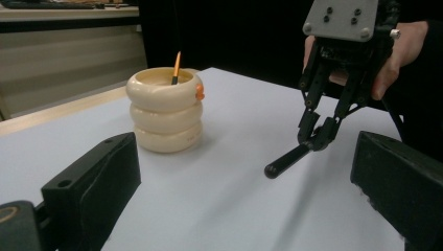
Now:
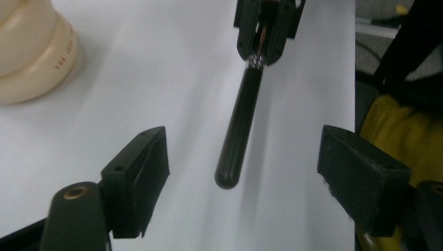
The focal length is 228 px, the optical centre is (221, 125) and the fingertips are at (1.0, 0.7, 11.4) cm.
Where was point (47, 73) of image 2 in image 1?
[180, 142]
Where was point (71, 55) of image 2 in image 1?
[196, 138]
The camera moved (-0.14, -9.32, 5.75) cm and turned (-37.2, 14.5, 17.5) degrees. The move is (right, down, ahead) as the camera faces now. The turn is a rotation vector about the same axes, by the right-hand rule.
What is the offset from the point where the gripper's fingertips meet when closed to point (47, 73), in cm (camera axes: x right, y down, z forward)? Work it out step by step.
Same point in image 1: (180, 142)
Lens distortion: small
With the camera's turn undone = (180, 142) rotated by (37.2, -14.5, -17.5) degrees = (84, 1)
Shift in y = 1 - 73 = -72 px
Pixels from centre = 1 - 125 = -124 px
Depth = (focal length · move down - pixels from centre · move ahead) / shift = (228 · (-9.32) - (-124) · 5.75) / (-72) = (-2124.96 - (-713)) / (-72) = -1411.96 / (-72) = 19.6 cm
Right of the camera ≈ -15.2 cm
Down from the camera ≈ -4.5 cm
From the fingertips = (right, down, depth) - fingertips = (-15.2, -4.5, 19.6) - (1.0, 0.7, 11.4) = (-16.2, -5.2, 8.2) cm
Would the fingertips close on that exact spot? no
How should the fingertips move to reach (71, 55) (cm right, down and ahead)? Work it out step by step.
Same point in image 1: (196, 138)
Lens distortion: small
With the camera's turn undone = (196, 138) rotated by (37.2, -14.5, -17.5) degrees = (101, -11)
Shift in y = -11 - 55 = -66 px
Pixels from centre = -11 - 125 = -136 px
Depth = (focal length · move down - pixels from centre · move ahead) / shift = (228 · (-9.32) - (-136) · 5.75) / (-66) = (-2124.96 - (-782)) / (-66) = -1342.96 / (-66) = 20.3 cm
Right of the camera ≈ -13.5 cm
Down from the camera ≈ -6.3 cm
From the fingertips = (right, down, depth) - fingertips = (-13.5, -6.3, 20.3) - (1.0, 0.7, 11.4) = (-14.5, -7.0, 8.9) cm
Would the fingertips close on that exact spot? no
